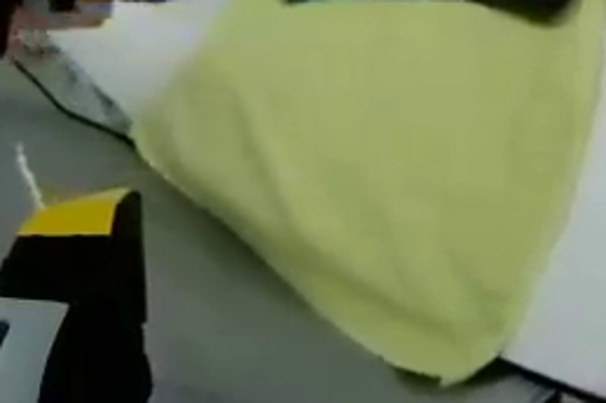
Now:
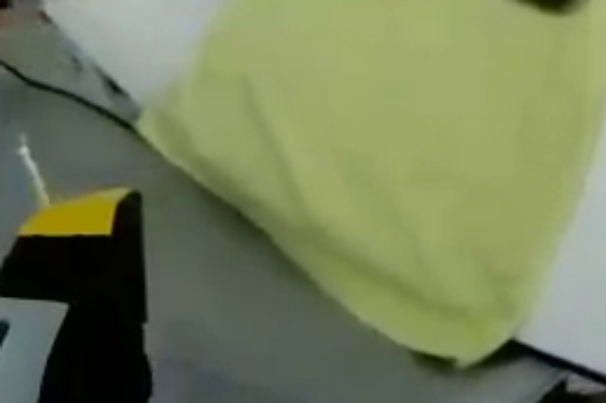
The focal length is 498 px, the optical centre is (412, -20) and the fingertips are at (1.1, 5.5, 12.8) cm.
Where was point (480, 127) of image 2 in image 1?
[468, 141]
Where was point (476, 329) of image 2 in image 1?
[462, 346]
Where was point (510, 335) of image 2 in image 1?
[496, 353]
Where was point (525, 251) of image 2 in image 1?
[514, 265]
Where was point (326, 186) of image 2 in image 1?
[312, 199]
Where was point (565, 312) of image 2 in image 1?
[553, 326]
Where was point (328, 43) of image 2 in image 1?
[317, 55]
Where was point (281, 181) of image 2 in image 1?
[269, 194]
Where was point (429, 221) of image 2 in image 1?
[417, 234]
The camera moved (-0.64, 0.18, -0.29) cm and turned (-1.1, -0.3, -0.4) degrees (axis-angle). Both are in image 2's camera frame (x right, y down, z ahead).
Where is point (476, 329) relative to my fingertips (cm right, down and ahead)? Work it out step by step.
Match in image 1: (462, 346)
Lens distortion: too large to triangulate
Estimated depth ≈ 18.4 cm
Right of the camera ≈ 2.9 cm
Down from the camera ≈ 15.8 cm
Offset = (right, down, depth) - fingertips = (2.9, 15.8, 18.4) - (1.1, 5.5, 12.8) = (1.8, 10.3, 5.6) cm
Would the fingertips close on that exact spot? no
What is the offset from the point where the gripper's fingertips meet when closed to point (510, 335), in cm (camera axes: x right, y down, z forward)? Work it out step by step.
Match in image 1: (496, 353)
Lens distortion: too large to triangulate
Estimated depth ≈ 17.5 cm
Right of the camera ≈ 4.3 cm
Down from the camera ≈ 15.6 cm
Offset = (right, down, depth) - fingertips = (4.3, 15.6, 17.5) - (1.1, 5.5, 12.8) = (3.2, 10.1, 4.7) cm
Would the fingertips close on that exact spot? no
